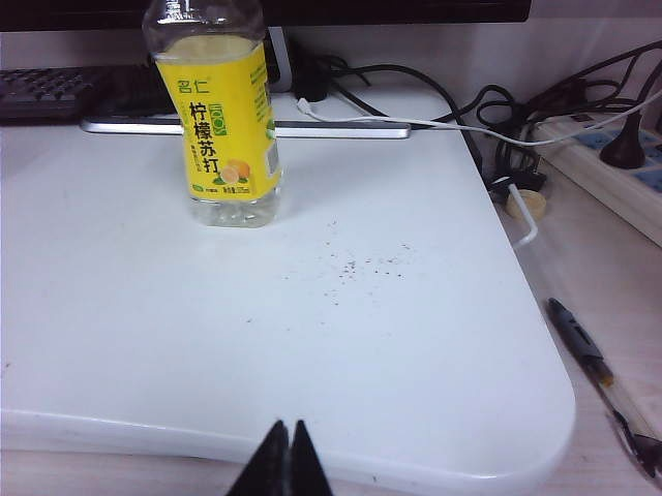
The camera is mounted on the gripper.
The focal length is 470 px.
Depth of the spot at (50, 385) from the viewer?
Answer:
211 mm
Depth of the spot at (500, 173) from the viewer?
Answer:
471 mm
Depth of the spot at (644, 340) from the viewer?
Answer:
292 mm
